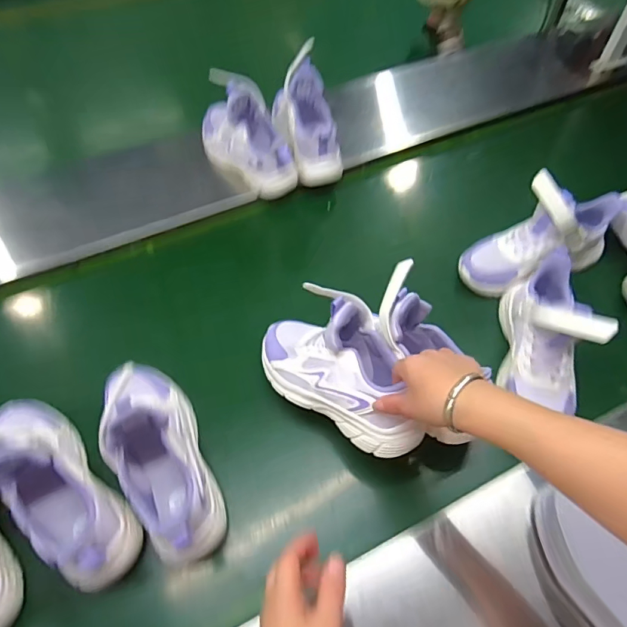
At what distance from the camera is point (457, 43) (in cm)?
247.8

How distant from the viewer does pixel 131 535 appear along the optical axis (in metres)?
0.479

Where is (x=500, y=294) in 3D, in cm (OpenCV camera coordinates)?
(28.0, -2.8, 67.3)

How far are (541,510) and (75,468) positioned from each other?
47.7 centimetres

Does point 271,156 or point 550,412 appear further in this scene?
point 271,156

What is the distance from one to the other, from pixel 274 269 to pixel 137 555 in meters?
0.432

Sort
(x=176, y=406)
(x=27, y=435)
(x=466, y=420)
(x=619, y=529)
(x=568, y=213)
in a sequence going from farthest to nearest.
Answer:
(x=568, y=213)
(x=176, y=406)
(x=27, y=435)
(x=466, y=420)
(x=619, y=529)

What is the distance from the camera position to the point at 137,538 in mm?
485

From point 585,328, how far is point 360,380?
0.251 meters

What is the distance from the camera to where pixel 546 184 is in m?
0.607

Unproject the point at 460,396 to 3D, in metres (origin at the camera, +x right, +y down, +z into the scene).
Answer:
(0.122, 0.068, 0.373)

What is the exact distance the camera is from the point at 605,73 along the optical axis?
1038 millimetres

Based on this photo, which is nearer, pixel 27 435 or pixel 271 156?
pixel 27 435

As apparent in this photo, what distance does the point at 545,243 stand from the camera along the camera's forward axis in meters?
0.644

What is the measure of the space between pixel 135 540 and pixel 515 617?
0.501 meters

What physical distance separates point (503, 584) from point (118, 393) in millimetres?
563

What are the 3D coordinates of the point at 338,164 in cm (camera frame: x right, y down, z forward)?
(4.4, -26.0, 78.5)

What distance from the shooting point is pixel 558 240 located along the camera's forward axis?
63.9 cm

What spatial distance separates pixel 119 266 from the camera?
28.64 inches

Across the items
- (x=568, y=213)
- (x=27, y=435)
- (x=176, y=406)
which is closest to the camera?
(x=27, y=435)

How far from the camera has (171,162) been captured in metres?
0.834

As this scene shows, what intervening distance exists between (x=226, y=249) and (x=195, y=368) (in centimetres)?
21.5

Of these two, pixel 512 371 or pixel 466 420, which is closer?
pixel 466 420
